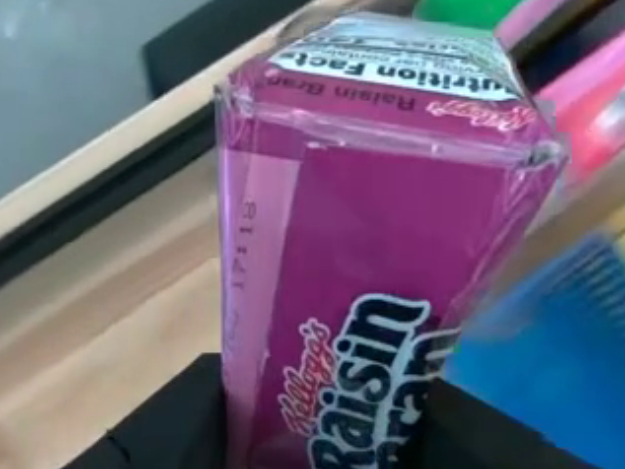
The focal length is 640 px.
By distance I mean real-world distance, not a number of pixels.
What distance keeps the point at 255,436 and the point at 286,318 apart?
20mm

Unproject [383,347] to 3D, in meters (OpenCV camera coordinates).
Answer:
(0.009, 0.014, 0.080)

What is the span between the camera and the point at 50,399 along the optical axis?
34.0cm

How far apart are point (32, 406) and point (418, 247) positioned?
0.326m

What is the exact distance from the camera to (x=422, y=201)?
0.072 meters

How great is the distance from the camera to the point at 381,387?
0.271 ft

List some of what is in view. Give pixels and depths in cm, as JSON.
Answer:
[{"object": "magenta cereal box", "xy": [379, 286], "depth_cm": 7.7}]

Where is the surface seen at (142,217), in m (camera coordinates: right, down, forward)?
(-0.099, -0.010, 0.364)

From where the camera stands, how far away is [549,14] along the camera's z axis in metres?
0.288

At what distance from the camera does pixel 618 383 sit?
40.3 cm

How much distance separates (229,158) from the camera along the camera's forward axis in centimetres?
7.4

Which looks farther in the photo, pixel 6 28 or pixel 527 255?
pixel 6 28

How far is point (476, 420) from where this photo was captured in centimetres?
8.1

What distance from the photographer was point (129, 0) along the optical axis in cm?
124.1

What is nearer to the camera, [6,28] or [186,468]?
[186,468]

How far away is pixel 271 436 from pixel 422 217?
38 millimetres

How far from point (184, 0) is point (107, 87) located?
23.0 centimetres

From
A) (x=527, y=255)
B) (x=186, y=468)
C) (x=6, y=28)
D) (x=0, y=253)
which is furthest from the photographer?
(x=6, y=28)
